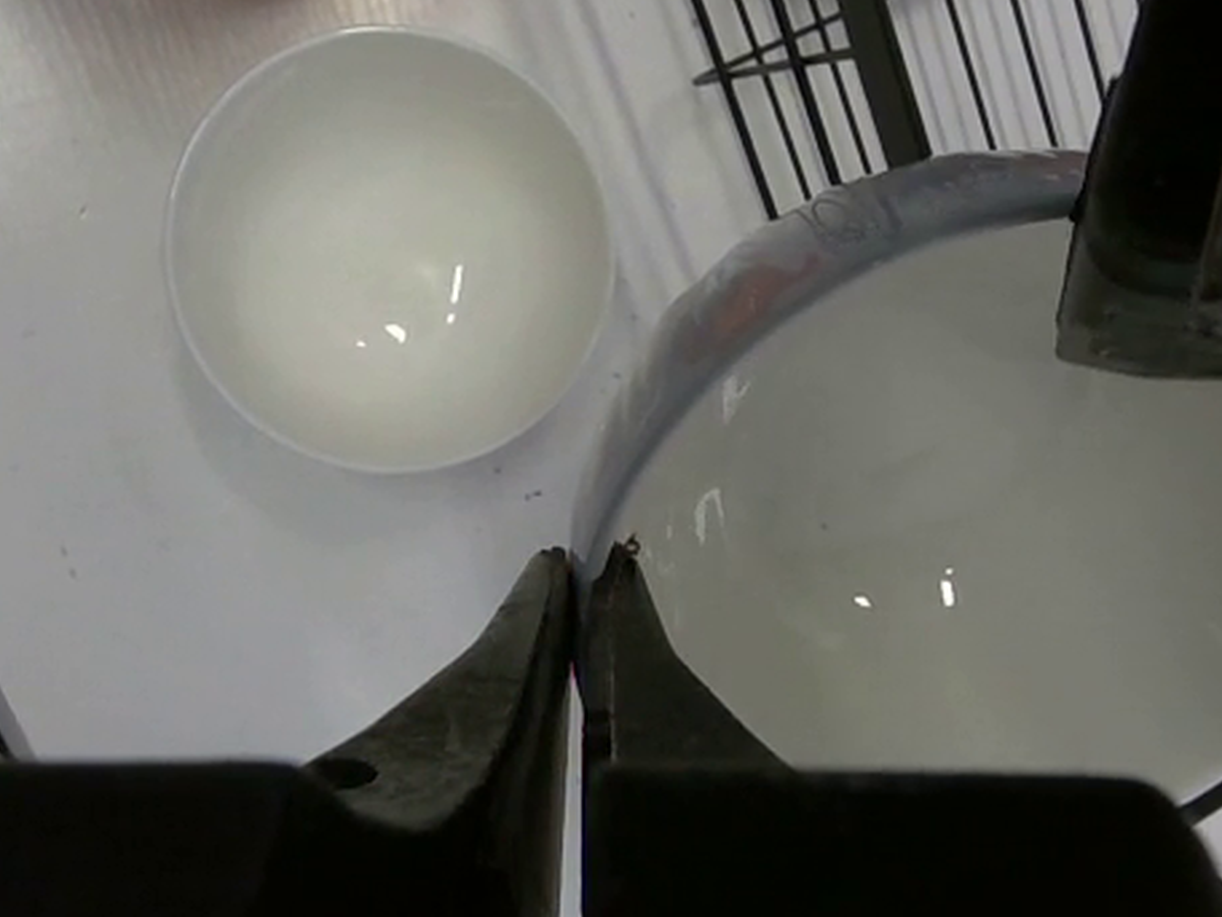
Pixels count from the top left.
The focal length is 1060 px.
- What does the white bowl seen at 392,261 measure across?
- Close to 12.1 centimetres.
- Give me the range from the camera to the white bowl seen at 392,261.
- The camera is 34.0 centimetres from the white bowl seen at 392,261.
